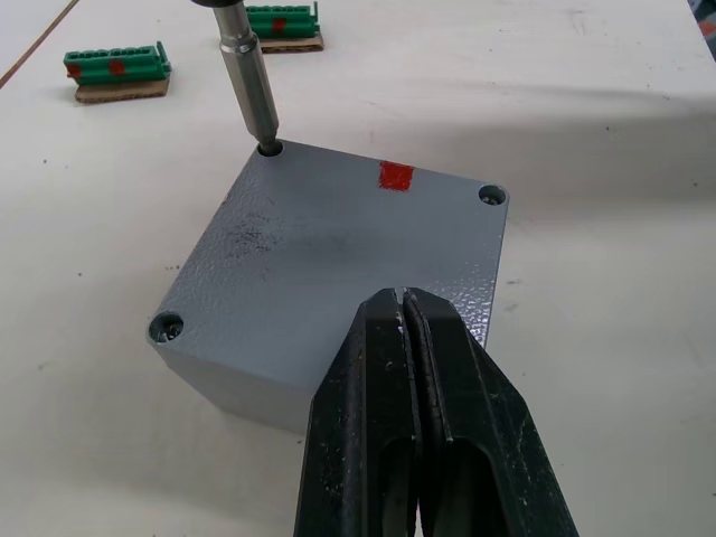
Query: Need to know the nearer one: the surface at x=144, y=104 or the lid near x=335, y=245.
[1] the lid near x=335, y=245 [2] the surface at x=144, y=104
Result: 1
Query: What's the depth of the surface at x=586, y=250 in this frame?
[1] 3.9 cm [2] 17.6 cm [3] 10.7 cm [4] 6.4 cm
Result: 2
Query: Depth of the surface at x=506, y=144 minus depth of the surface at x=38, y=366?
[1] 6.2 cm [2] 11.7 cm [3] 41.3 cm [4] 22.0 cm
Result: 1
